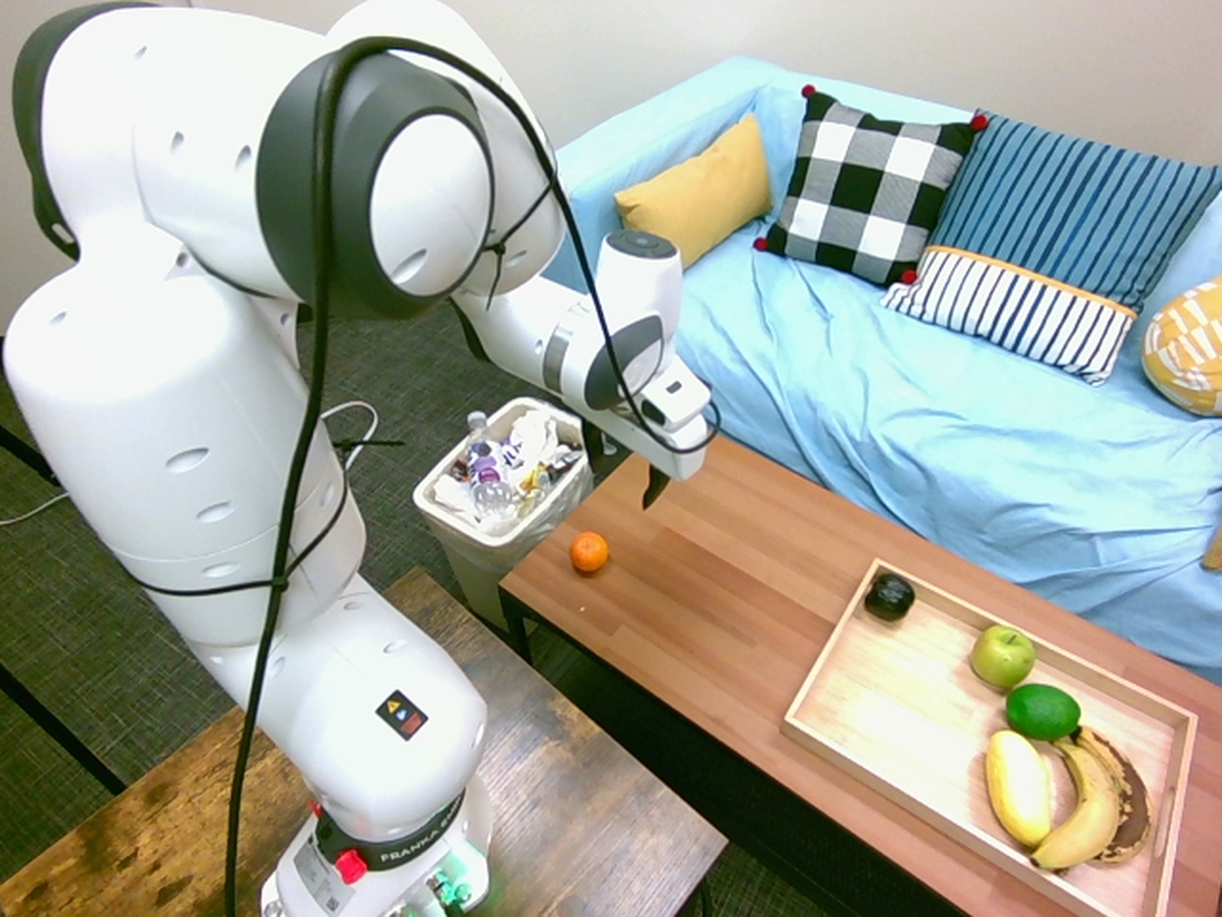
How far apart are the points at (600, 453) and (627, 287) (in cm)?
30.8
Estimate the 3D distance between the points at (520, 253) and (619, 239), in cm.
26.4
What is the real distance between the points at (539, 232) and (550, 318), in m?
0.216
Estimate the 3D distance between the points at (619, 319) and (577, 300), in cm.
4.9
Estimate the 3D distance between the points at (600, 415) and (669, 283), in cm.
22.0
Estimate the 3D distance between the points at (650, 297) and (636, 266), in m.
0.031
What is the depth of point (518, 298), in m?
0.713
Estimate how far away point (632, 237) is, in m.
0.735
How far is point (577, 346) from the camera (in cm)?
68.2
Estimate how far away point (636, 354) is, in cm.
69.1
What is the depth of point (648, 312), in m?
0.718
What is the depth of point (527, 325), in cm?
70.3
